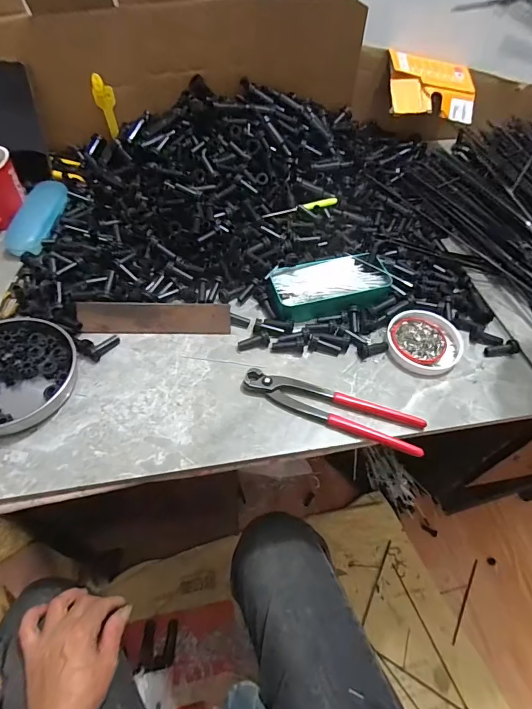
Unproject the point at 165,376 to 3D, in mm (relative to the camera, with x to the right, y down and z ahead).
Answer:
(-115, 25, 468)

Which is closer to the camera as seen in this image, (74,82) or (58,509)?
(74,82)

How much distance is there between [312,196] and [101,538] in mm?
940

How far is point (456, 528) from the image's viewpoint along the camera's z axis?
45.49 inches

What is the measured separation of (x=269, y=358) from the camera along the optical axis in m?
0.486

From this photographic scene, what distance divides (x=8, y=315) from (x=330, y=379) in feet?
1.312

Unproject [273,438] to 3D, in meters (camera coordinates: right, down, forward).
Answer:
(0.008, 0.088, 0.428)

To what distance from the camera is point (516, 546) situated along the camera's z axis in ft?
3.823

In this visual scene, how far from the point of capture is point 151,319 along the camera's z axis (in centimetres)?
50.5

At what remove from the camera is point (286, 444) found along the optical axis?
42.6 cm

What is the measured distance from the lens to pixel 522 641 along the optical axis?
1.031 meters

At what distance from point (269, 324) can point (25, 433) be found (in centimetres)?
29.1

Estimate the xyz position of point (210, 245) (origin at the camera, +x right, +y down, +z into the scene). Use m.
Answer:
(-0.074, -0.147, 0.552)

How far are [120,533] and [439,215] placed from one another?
101.9 cm

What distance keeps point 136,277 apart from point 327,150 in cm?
38.5

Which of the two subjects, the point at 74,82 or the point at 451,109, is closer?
the point at 74,82

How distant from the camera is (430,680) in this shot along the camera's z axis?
96.6cm

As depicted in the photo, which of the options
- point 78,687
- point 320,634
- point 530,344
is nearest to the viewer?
point 78,687

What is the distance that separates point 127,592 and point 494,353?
997 mm

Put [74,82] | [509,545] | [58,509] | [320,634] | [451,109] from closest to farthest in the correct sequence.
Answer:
[320,634] < [74,82] < [451,109] < [58,509] < [509,545]

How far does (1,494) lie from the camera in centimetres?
38.5

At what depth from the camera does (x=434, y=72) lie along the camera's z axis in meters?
0.730

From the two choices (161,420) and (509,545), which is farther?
(509,545)
